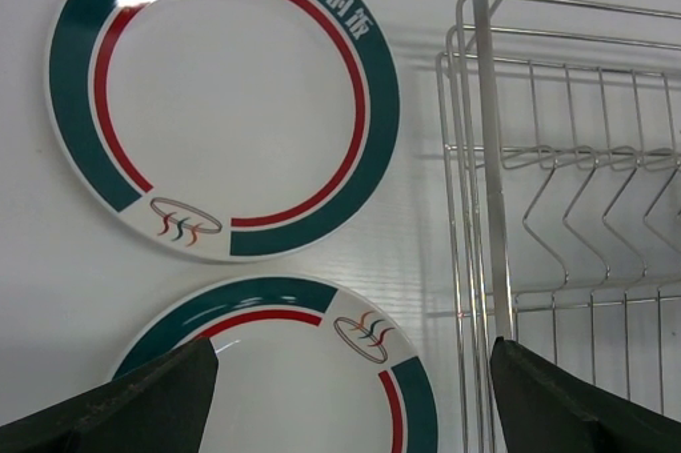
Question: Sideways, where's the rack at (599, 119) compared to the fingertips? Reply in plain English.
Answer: It comes to 7.2 inches to the right.

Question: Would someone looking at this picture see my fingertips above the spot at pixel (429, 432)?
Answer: Yes.

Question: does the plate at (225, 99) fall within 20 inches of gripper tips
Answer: Yes.

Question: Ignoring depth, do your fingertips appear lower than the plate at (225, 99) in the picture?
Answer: Yes.

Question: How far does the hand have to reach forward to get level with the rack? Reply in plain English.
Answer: 10.8 inches or so.

